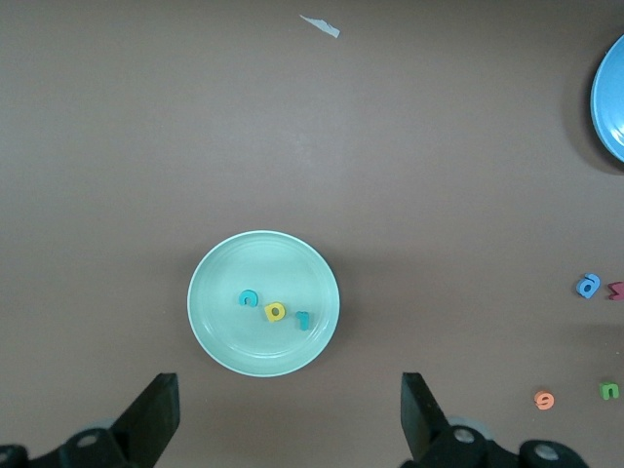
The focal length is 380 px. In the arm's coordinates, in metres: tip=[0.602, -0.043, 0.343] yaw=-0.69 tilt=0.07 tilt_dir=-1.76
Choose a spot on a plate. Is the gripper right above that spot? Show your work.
Plate: at (271, 263)
Spot straight below the gripper: (298, 247)
Gap right in the picture ≈ -0.037 m
Gap up in the picture ≈ -0.021 m
Picture right, in the arm's axes = (cos(yaw), sin(yaw)) = (cos(-0.69), sin(-0.69)) = (0.771, -0.637)
Picture up, in the arm's axes = (-sin(yaw), cos(yaw)) = (0.637, 0.771)
Move = gap right × picture right + gap up × picture up = -0.037 × (0.771, -0.637) + (-0.021) × (0.637, 0.771) = (-0.042, 0.007) m
Target = tip + move = (0.602, -0.043) + (-0.042, 0.007) = (0.560, -0.036) m
Length of the move = √((-0.042)² + 0.007²) = 0.043 m
Lined up (within 0.02 m)? 0.043 ≥ 0.02, so no
